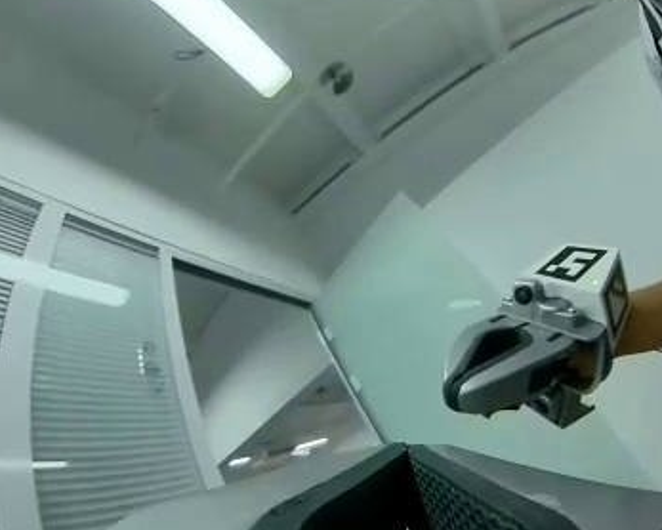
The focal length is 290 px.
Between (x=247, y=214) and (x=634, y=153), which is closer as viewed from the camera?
(x=634, y=153)

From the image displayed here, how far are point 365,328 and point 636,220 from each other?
1.669 metres

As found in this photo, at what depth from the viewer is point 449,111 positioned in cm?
228.1

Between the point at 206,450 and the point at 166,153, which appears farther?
the point at 166,153

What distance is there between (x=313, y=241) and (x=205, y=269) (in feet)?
4.732

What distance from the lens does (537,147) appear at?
4.973 ft

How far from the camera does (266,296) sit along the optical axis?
5.488ft

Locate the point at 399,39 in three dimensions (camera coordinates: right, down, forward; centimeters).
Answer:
(47.5, -191.4, 209.2)

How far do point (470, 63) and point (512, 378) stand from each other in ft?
10.603

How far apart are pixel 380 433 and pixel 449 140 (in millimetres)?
2255

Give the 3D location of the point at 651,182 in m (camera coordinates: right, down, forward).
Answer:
(1.744, -0.559, 0.998)

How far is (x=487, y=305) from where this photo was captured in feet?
3.647

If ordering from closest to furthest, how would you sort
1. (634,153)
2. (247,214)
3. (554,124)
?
(634,153) → (554,124) → (247,214)

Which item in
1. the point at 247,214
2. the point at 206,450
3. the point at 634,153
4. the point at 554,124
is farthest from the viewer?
the point at 247,214

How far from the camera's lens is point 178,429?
709 mm

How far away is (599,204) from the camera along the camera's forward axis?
1194 mm

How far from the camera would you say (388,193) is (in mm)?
2423

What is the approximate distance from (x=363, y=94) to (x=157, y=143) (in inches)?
65.14

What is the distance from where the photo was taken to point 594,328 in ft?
0.508

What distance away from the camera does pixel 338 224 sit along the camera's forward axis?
2654 mm

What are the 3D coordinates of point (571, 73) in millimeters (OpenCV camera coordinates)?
(1843, -1688, 1660)

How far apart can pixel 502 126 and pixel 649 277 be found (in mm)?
1562

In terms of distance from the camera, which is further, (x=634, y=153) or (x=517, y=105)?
(x=517, y=105)
